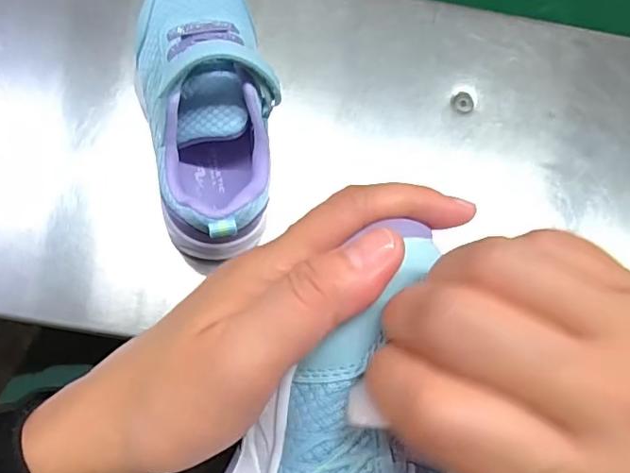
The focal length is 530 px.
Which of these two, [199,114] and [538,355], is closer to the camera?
[538,355]

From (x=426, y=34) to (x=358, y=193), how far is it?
0.720ft

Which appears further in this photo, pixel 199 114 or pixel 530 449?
pixel 199 114

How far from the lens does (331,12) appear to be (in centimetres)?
35.0

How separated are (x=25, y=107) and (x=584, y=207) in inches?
13.67

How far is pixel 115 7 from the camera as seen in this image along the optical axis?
12.77 inches

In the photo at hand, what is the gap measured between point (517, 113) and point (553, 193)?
0.054 m

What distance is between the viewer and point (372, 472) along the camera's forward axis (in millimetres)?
163

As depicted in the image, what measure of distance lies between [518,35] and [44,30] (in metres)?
0.295

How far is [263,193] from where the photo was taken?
10.46 inches

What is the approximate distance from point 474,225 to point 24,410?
26.6cm

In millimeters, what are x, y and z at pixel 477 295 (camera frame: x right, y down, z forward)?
(37, 14, 130)

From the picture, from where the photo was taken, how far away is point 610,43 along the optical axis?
0.386m

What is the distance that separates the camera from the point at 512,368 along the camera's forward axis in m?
0.124

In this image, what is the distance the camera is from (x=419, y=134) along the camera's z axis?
345mm

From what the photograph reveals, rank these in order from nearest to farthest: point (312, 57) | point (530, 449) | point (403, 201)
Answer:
point (530, 449) → point (403, 201) → point (312, 57)

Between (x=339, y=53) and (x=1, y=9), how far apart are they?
0.209 m

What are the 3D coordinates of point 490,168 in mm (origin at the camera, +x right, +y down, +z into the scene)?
(105, -40, 349)

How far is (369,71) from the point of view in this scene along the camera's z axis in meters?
0.350

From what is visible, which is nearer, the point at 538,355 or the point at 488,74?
the point at 538,355

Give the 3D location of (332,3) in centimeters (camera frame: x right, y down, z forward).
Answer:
(0.9, -14.4, 35.1)

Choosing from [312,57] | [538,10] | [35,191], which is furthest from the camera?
[538,10]

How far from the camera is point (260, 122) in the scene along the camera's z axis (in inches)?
10.48
